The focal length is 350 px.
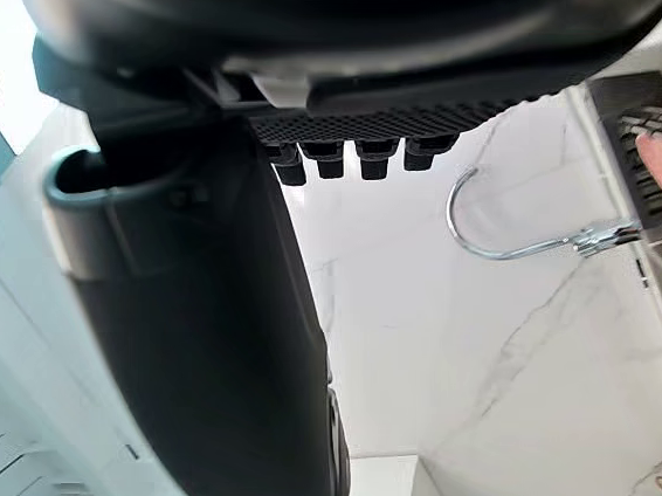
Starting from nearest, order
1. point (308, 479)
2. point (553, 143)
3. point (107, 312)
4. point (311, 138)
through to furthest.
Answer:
point (107, 312) → point (308, 479) → point (311, 138) → point (553, 143)

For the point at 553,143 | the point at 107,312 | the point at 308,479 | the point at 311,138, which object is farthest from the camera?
the point at 553,143

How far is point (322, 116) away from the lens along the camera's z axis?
0.079m

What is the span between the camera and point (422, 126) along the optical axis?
85mm

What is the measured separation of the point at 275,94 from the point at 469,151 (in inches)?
29.50

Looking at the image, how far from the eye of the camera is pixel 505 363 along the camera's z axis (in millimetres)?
834

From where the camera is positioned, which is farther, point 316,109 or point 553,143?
point 553,143

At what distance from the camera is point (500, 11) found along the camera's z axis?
1.91 inches

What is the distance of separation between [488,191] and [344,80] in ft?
2.483

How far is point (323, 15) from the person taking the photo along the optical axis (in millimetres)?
49

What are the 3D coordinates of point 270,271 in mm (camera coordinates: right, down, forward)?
(-11, 4, 64)

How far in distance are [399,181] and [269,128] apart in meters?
0.745

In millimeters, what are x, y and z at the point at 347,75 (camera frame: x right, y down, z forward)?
(3, -30, 62)

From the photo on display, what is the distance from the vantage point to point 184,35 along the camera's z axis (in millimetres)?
48

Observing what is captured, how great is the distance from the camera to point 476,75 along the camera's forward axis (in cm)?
6.2

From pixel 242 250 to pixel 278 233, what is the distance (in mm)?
11

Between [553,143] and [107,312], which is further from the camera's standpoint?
[553,143]

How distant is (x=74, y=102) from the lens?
0.166 feet

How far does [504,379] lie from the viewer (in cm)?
85.1

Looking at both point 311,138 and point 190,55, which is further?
point 311,138

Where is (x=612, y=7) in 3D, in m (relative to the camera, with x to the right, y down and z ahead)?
(0.041, -0.035, 0.048)

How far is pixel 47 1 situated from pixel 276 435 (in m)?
0.068
